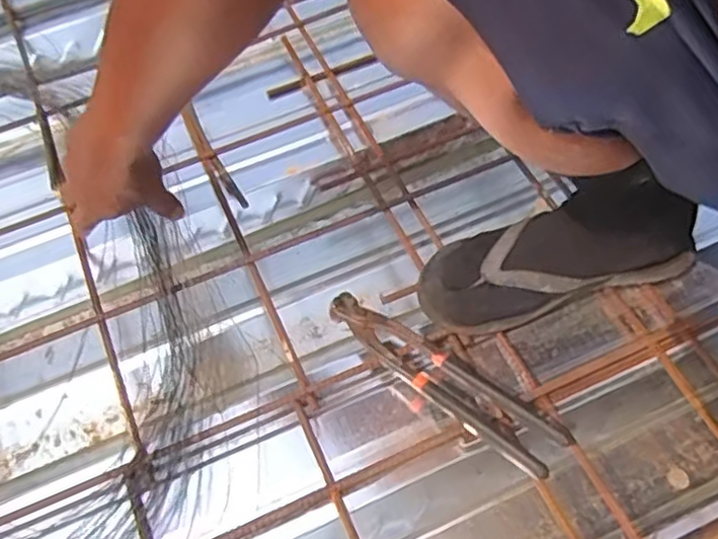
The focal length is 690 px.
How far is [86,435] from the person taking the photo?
62.4cm

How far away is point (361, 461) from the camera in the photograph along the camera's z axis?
56.6 centimetres

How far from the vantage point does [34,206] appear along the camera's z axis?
70.1cm

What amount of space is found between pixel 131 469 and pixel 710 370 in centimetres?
51.3

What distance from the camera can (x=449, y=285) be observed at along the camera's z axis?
616 millimetres

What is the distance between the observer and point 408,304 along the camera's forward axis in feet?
2.241

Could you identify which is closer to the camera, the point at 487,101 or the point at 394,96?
the point at 487,101

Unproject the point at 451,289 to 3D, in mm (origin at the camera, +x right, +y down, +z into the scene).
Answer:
(81, 17, 615)

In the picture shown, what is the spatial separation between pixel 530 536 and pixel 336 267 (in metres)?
0.307

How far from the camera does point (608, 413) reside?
605 mm

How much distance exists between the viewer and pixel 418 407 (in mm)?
591

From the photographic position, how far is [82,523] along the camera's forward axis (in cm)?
53.8

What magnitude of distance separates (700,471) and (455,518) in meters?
0.212

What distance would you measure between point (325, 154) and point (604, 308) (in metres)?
0.333

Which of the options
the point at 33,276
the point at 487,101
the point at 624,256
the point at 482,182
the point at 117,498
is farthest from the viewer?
the point at 482,182

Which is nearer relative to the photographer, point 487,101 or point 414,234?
point 487,101

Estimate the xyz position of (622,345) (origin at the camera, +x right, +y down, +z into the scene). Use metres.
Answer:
(0.227, 0.066, 0.608)

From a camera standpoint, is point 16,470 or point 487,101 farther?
point 16,470

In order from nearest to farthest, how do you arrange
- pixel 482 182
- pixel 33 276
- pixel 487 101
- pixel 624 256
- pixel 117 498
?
1. pixel 487 101
2. pixel 117 498
3. pixel 624 256
4. pixel 33 276
5. pixel 482 182

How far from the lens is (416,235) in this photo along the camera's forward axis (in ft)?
2.405

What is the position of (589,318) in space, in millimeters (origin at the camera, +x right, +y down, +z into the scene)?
(206, 44, 627)

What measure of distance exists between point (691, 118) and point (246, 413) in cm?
39.5

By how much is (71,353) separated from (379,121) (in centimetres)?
40.5
